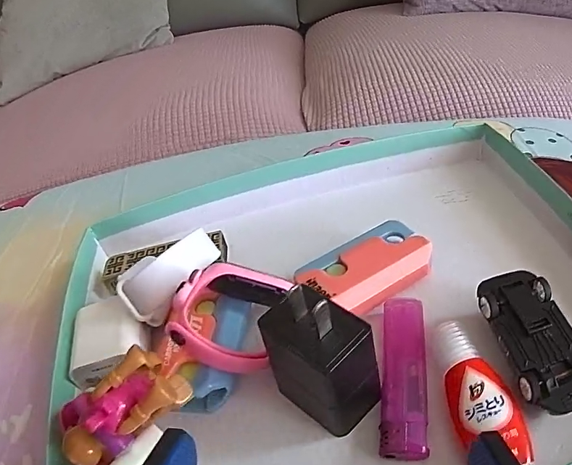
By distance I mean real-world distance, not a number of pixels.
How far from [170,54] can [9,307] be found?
54.2 centimetres

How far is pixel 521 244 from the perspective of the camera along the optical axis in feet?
0.78

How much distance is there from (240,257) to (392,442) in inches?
5.88

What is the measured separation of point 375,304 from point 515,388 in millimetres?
79

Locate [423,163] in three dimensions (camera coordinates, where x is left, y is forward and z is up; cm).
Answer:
(-9.6, 30.5, 5.1)

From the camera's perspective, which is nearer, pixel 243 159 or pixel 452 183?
pixel 452 183

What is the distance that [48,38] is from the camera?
0.72 metres

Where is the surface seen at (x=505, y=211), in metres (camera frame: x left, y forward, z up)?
(-0.139, 0.261, 0.018)

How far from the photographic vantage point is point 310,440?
174 millimetres

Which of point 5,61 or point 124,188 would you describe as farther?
point 5,61

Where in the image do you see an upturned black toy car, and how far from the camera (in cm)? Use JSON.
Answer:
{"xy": [538, 339], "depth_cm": 16.2}

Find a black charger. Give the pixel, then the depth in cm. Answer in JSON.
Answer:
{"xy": [320, 355], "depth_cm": 14.9}

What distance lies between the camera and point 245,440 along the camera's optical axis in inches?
7.06

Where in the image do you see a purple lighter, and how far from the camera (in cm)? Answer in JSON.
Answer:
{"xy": [403, 376], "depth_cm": 17.7}

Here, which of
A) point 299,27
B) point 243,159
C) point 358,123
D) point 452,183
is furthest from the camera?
point 299,27

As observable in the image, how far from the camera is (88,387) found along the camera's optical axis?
8.06 inches

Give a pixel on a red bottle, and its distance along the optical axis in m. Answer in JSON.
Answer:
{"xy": [487, 389], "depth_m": 0.154}

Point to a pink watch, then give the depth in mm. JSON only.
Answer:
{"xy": [217, 310], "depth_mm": 212}

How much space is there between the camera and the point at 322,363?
146mm

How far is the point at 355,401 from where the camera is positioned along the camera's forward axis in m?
0.17

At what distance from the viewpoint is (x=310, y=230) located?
277 mm

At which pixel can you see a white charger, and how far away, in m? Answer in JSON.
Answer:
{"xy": [98, 344], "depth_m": 0.205}

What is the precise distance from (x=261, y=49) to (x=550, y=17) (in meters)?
0.53
